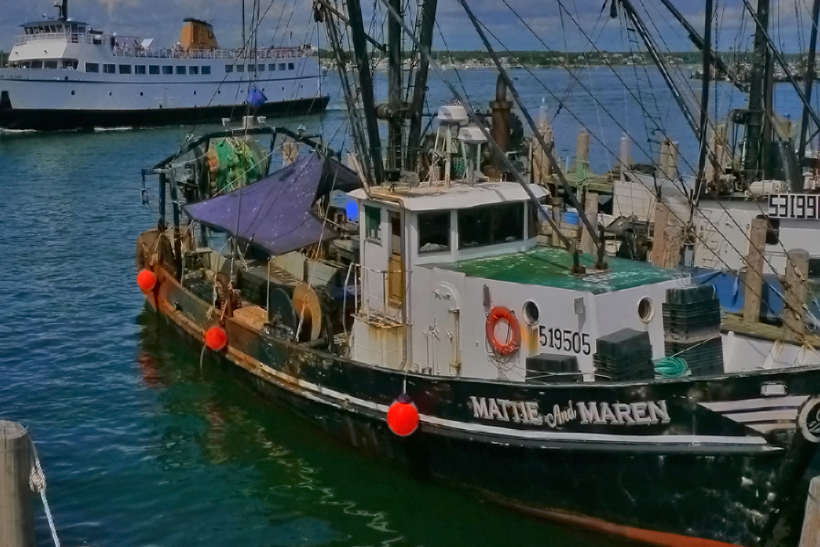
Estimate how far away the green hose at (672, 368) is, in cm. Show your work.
Edge pixels: (654, 368), (687, 365)
True size ~ 39.7 cm
Size in pixels = sqrt((687 - 654)**2 + (368 - 365)**2) = 33 px
Focal length ~ 910 px
Depth = focal length * true size / size in pixels = 910 * 39.7 / 33 = 1094.8 cm
